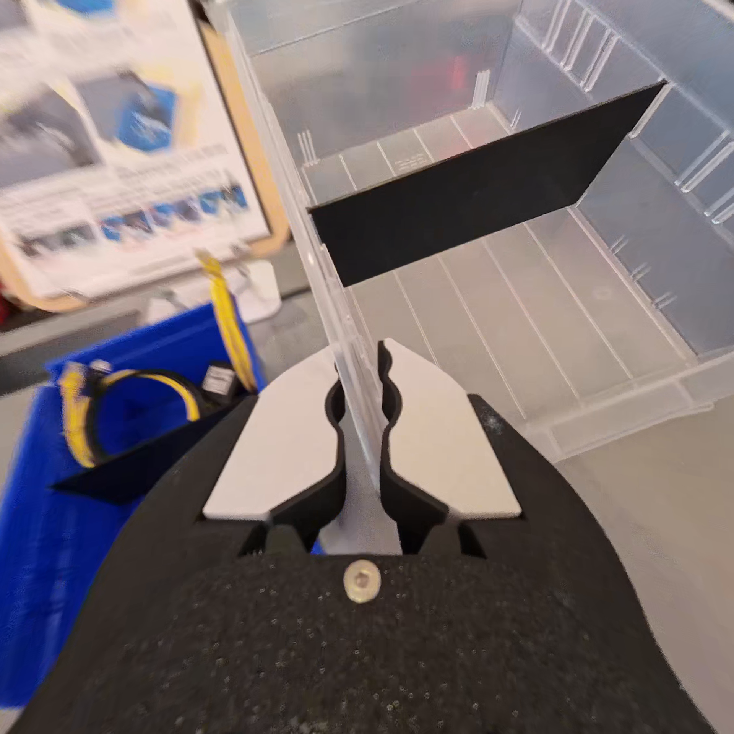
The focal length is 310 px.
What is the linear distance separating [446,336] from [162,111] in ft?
1.319

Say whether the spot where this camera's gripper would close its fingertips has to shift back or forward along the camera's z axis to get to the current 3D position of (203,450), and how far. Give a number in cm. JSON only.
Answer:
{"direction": "back", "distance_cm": 6.7}

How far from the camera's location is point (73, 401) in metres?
0.324

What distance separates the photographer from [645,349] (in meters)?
0.194

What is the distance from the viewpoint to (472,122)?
265 millimetres

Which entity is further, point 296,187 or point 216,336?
point 216,336

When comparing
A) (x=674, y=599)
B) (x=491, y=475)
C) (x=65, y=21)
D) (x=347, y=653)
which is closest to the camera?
(x=347, y=653)

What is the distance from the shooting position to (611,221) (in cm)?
20.9

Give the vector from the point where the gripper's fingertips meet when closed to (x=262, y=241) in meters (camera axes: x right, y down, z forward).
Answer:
(-0.134, -0.151, 0.252)

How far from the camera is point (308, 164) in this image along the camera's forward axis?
0.265 m

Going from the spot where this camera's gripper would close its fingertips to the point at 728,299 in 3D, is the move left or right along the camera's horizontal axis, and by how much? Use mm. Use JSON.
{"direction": "right", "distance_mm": 195}

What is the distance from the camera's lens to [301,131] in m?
0.244

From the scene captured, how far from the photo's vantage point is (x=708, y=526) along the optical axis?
251 millimetres

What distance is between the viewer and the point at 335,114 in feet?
0.797

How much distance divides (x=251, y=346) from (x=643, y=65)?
13.16 inches

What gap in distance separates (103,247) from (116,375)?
158 millimetres

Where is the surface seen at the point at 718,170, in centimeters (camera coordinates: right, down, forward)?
(17.5, -9.8, 15.3)

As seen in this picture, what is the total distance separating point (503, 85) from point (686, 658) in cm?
44.5

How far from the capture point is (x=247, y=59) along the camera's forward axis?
0.167 metres

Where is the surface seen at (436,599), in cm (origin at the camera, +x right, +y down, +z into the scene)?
(1.1, 3.5, 4.7)

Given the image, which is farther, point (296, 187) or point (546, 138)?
point (546, 138)

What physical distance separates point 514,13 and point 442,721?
36.5 centimetres

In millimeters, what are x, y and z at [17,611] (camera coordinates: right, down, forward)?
(-243, 170, 214)

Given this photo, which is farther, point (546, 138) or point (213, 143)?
point (213, 143)

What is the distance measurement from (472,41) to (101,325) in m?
0.653

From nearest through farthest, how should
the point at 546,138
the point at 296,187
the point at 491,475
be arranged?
the point at 491,475
the point at 296,187
the point at 546,138

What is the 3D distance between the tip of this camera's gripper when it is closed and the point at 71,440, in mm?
346
